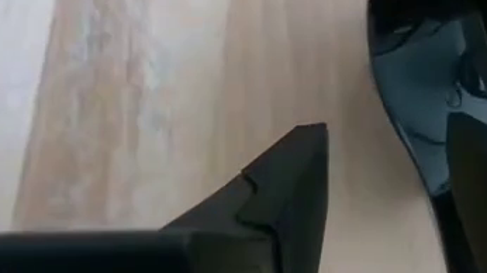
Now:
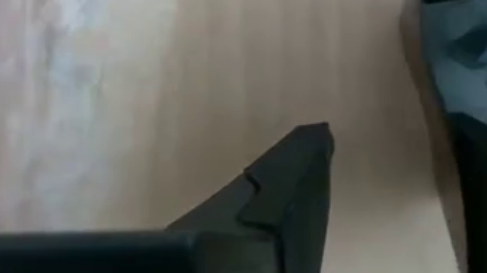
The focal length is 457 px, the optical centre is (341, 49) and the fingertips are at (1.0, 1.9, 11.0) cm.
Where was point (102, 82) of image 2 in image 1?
[172, 123]
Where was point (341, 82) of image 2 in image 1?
[341, 112]
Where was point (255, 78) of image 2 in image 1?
[278, 113]
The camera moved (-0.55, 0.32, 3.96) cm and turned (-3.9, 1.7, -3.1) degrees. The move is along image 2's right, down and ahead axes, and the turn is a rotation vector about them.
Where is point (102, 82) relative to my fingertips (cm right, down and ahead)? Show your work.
Match in image 1: (172, 123)
Lens distortion: small
Corrected for the turn = (172, 123) rotated by (3.9, -1.7, 3.1) degrees = (155, 82)
Disparity in x = 155 - 102 = 53 px
Pixels from centre = 155 - 341 = -186 px
Depth = (focal length * move right - pixels from centre * move ahead) / disparity = (457 * (-0.55) - (-186) * 3.96) / 53 = (-251.35 - (-736.56)) / 53 = 485.21 / 53 = 9.2 cm
Right of the camera = (x - centre x) * depth / focal length = (102 - 341) * 9.2 / 457 = -4.8 cm
Down from the camera = (y - centre y) * depth / focal length = (82 - 49) * 9.2 / 457 = 0.7 cm
Offset = (right, down, depth) - fingertips = (-4.8, 0.7, 9.2) - (1.0, 1.9, 11.0) = (-5.8, -1.2, -1.8) cm
Would the fingertips close on that exact spot? no
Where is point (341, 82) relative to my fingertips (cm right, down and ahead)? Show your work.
Match in image 1: (341, 112)
Lens distortion: small
Corrected for the turn = (341, 112) rotated by (3.9, -1.7, 3.1) degrees = (325, 80)
Disparity in x = 325 - 341 = -16 px
Pixels from centre = 325 - 341 = -16 px
Depth = (focal length * move right - pixels from centre * move ahead) / disparity = (457 * (-0.55) - (-16) * 3.96) / (-16) = (-251.35 - (-63.36)) / (-16) = -187.99 / (-16) = 11.7 cm
Right of the camera = (x - centre x) * depth / focal length = (341 - 341) * 11.7 / 457 = 0.0 cm
Down from the camera = (y - centre y) * depth / focal length = (82 - 49) * 11.7 / 457 = 0.8 cm
Offset = (right, down, depth) - fingertips = (0.0, 0.8, 11.7) - (1.0, 1.9, 11.0) = (-1.0, -1.1, 0.7) cm
Would the fingertips close on that exact spot? maybe
